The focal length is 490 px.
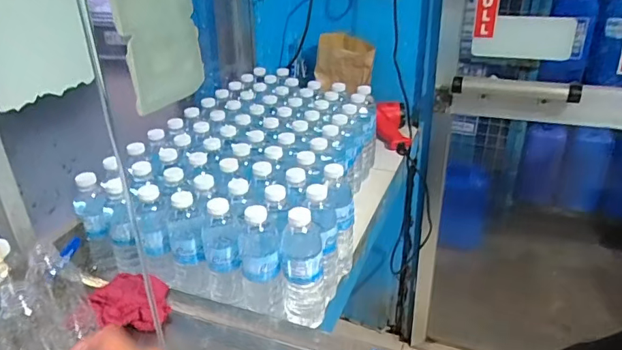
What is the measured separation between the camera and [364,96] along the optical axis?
1.123 metres

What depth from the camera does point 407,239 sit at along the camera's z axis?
161.6cm

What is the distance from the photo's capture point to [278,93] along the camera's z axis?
1.163 meters

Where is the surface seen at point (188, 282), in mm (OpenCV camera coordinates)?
(-194, 170, 760)

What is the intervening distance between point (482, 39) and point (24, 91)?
1.019 meters

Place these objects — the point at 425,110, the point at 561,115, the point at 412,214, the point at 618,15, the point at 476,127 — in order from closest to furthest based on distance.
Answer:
the point at 561,115
the point at 425,110
the point at 412,214
the point at 618,15
the point at 476,127

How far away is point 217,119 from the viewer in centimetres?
100.4

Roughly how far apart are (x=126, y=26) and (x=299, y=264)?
56.3cm

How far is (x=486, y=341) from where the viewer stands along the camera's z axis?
178.5 centimetres

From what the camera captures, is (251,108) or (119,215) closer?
(119,215)

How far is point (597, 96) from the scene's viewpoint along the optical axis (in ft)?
3.895

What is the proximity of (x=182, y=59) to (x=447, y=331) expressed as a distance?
1.325 metres

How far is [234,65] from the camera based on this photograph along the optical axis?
1333 mm

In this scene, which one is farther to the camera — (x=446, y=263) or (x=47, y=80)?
(x=446, y=263)

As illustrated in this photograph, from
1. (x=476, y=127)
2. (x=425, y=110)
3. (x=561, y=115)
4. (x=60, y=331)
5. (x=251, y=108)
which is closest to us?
(x=60, y=331)

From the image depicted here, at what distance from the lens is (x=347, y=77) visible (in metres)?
1.396

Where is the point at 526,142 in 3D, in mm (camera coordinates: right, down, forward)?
(948, -140, 2171)

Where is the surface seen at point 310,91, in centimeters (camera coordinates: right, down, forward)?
(-0.2, -19.7, 115.1)

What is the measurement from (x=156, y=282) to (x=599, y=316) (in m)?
1.899

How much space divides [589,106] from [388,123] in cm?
48.3

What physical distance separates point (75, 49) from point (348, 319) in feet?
4.671

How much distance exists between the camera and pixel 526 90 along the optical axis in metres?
1.228

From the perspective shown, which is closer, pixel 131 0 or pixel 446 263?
pixel 131 0
